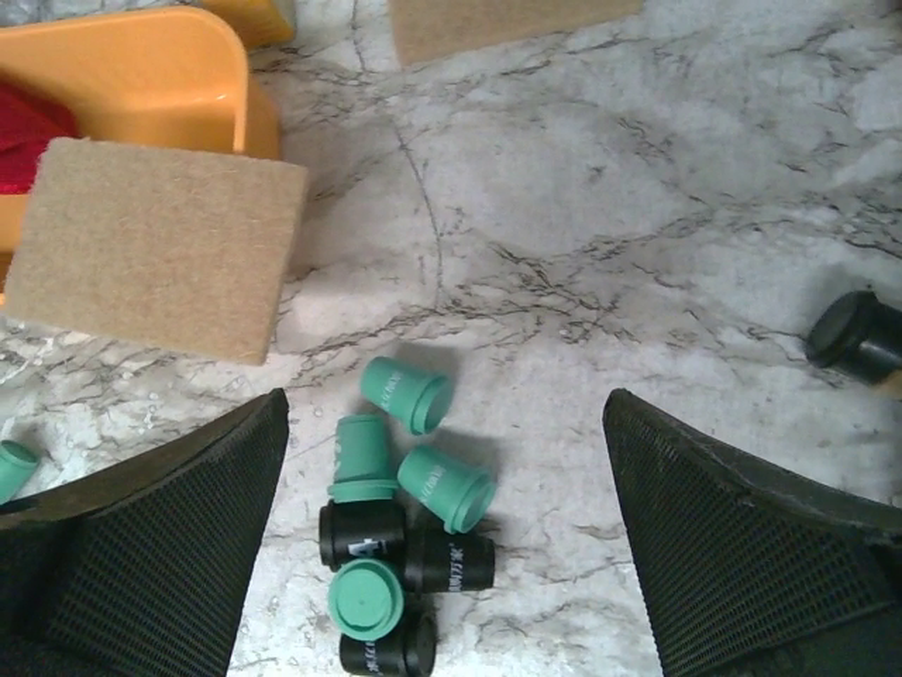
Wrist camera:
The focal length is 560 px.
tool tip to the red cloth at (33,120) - 33.4 centimeters
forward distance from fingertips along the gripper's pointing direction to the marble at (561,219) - 17.3 centimeters
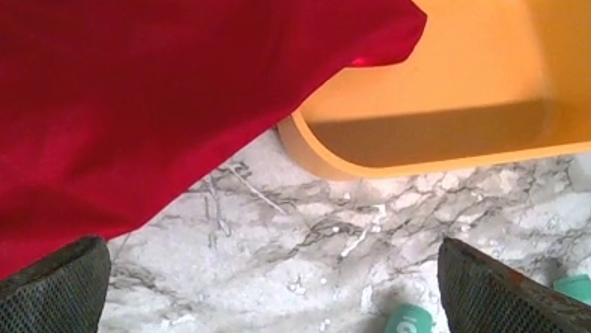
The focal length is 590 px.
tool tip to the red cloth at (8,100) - 23.2 centimeters
